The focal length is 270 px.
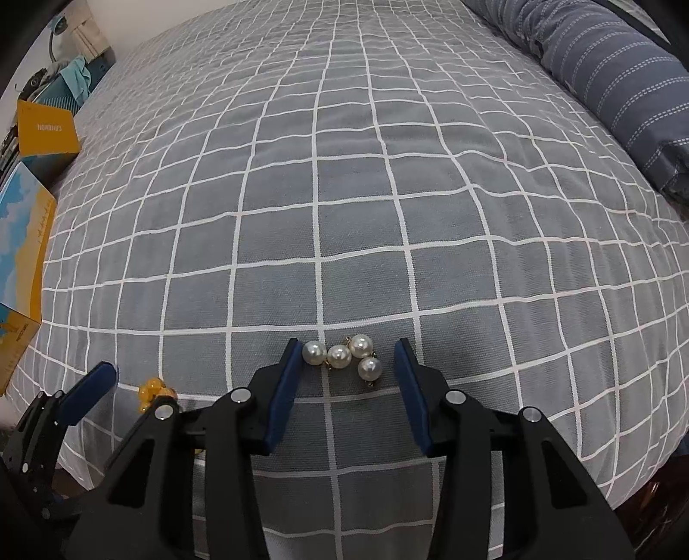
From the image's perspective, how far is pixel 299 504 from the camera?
9.1cm

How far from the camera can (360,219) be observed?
0.150 m

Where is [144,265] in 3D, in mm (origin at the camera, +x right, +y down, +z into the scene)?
(-146, -11, 144)

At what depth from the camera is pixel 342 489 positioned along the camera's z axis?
9.5 centimetres

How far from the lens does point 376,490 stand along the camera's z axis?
94 millimetres

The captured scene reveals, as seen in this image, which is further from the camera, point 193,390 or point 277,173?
point 277,173

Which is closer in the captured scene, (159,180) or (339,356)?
(339,356)

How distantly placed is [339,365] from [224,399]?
5.8 cm

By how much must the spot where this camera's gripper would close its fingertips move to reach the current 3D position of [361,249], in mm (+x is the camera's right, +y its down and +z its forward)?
(4, -54, 14)

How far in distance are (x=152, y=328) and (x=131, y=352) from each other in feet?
0.082

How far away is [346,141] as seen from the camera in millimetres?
175

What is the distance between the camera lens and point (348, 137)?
17.7cm

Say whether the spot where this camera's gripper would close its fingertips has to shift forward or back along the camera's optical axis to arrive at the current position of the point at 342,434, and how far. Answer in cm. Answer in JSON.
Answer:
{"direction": "back", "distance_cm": 2.2}

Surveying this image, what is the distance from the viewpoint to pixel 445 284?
0.133 m

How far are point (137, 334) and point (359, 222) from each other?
0.521 feet

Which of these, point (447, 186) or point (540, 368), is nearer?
point (540, 368)

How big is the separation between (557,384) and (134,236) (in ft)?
0.993

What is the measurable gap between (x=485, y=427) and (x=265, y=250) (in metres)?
0.135

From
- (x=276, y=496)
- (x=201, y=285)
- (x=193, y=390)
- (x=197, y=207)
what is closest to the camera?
(x=276, y=496)

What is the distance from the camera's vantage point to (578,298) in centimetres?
12.6

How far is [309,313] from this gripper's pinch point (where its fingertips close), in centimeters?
3.0

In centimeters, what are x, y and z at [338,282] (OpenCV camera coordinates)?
(-0.7, 0.1, 13.7)

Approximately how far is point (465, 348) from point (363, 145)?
0.149 metres

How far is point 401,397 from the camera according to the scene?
0.373 ft

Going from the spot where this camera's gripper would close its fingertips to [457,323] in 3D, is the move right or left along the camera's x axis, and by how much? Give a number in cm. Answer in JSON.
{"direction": "right", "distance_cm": 5.2}

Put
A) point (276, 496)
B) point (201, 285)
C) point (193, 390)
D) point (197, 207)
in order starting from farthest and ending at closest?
point (197, 207) > point (201, 285) > point (193, 390) > point (276, 496)

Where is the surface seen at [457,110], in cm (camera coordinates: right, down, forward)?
(9.5, -15.3, 18.9)
